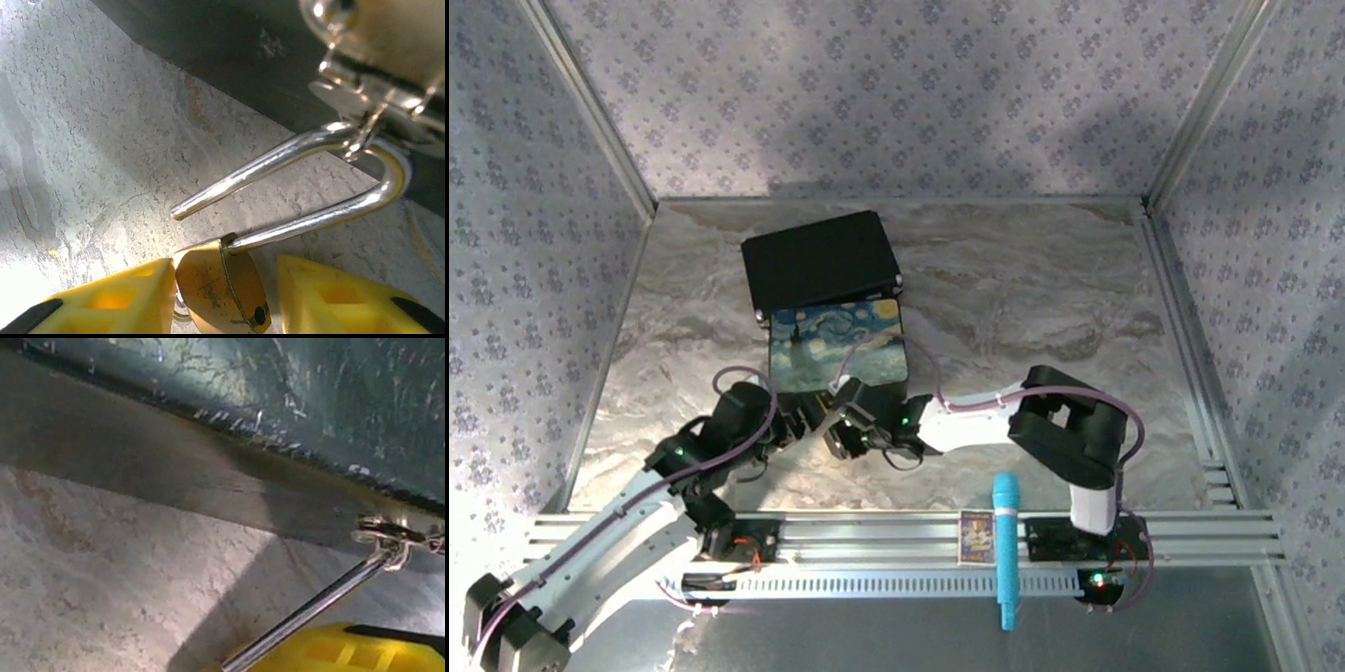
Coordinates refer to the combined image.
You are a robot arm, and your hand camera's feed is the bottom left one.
1. What's the distance to the hasp seen at 422,542 from the camera position?
14.2 centimeters.
2. Does the spot at 379,599 or the spot at 328,403 sit farther from the camera?
The spot at 379,599.
3. Which sits in front relative to the camera, the spot at 290,362 or the spot at 153,544?
The spot at 290,362.
4. The spot at 301,525 or the spot at 312,516, farther from camera?
The spot at 301,525.
5. What is the direct line distance between the hasp seen at 422,542 and the spot at 301,525?
3.5 centimeters.
6. What depth does the camera see the spot at 279,629 at?
16.7 centimeters.
